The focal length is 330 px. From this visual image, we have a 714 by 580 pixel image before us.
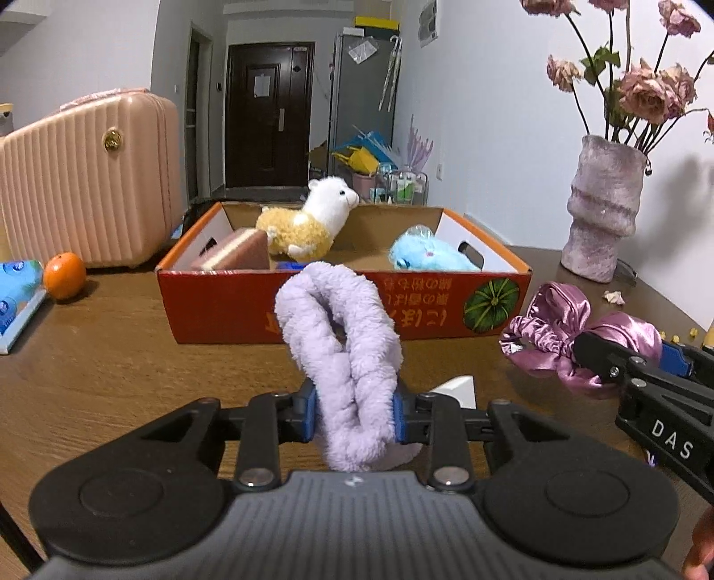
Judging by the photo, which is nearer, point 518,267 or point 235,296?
point 235,296

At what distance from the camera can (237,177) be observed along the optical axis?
14.045ft

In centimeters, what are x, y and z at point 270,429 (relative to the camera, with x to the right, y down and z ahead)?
(-2.2, 3.4, 8.0)

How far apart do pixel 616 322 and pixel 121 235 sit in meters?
0.49

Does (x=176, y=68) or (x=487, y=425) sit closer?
(x=487, y=425)

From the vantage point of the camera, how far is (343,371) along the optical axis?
0.13 m

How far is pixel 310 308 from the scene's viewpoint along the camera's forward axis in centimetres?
14.3

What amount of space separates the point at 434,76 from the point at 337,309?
81.43 inches

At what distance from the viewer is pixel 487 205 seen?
1.23m

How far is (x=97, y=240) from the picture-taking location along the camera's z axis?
0.34 metres

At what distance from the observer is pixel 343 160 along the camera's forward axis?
2498 mm

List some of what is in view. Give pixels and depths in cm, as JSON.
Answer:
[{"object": "blue plush", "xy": [429, 257], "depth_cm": 29.4}, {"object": "alpaca plush", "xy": [308, 223], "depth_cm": 38.1}, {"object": "fluffy lilac headband", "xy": [342, 357], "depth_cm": 13.0}, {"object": "red cardboard box", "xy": [232, 308], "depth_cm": 24.8}]

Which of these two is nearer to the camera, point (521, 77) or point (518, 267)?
point (518, 267)

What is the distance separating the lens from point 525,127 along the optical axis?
92.6cm

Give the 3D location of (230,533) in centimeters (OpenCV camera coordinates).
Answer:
(-2.1, 3.9, 4.2)

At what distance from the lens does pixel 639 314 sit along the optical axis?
0.37 m

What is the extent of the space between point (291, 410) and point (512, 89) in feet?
4.29

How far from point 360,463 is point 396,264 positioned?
22.4 cm
